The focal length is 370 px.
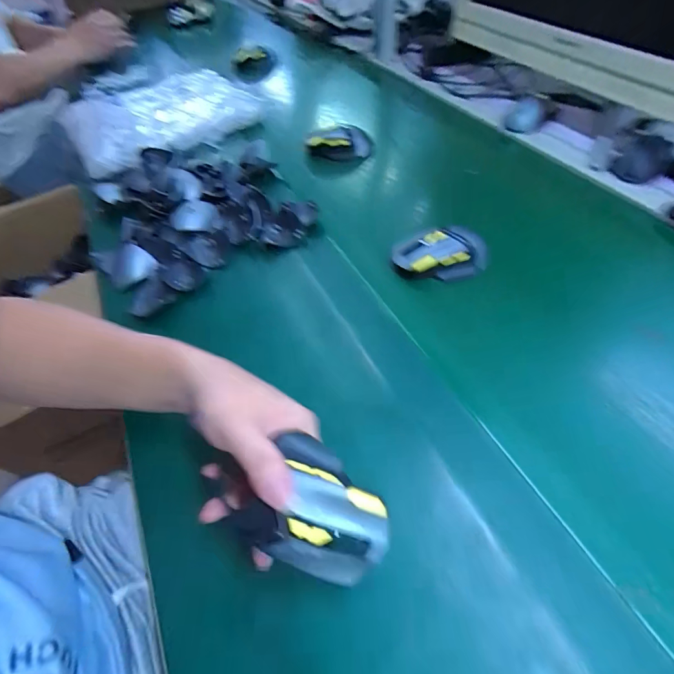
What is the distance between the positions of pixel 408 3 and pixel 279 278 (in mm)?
974

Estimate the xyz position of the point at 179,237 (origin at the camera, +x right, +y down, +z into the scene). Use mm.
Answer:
(-217, -137, 511)

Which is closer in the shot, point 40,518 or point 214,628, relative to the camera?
point 214,628

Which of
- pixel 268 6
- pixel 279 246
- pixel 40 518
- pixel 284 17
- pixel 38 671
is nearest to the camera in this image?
pixel 38 671

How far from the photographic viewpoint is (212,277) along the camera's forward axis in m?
0.489

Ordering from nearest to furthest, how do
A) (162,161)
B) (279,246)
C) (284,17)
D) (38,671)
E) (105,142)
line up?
(38,671) → (279,246) → (162,161) → (105,142) → (284,17)

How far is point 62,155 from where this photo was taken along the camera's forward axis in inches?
40.34

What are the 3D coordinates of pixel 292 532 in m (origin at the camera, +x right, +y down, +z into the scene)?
(-0.027, 0.117, 0.222)

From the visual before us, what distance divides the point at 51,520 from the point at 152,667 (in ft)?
0.563

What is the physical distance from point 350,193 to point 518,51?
13.36 inches

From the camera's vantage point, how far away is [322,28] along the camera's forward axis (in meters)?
1.205

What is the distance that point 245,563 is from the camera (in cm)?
28.8

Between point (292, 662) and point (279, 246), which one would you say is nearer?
point (292, 662)

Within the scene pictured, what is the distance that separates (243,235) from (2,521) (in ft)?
1.312

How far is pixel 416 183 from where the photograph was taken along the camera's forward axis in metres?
0.681

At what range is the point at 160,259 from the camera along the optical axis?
49.5 centimetres

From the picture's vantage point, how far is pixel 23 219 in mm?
886

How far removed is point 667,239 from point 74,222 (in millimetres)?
1135

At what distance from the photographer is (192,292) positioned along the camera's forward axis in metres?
0.467

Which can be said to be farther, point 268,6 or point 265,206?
point 268,6

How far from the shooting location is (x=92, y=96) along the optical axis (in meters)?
0.723

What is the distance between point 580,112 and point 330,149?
440mm

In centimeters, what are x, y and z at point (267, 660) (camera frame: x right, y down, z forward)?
(-4.8, 22.5, 25.8)
